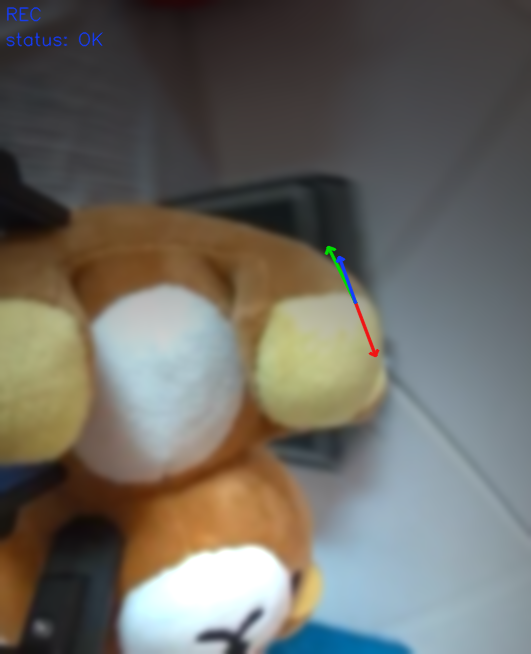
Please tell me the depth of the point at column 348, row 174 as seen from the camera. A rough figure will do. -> Estimated at 51 cm.
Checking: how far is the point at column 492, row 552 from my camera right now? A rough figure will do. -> About 52 cm from the camera.
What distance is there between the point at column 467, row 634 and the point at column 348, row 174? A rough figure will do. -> Estimated: 69 cm.
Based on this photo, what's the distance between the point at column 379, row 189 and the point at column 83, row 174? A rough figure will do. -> Just about 32 cm.
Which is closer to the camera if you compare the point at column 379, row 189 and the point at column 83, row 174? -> Looks like the point at column 83, row 174.
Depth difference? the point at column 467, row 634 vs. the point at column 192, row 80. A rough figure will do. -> It's 7 cm farther away.
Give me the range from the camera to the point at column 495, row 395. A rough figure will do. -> Around 49 cm.
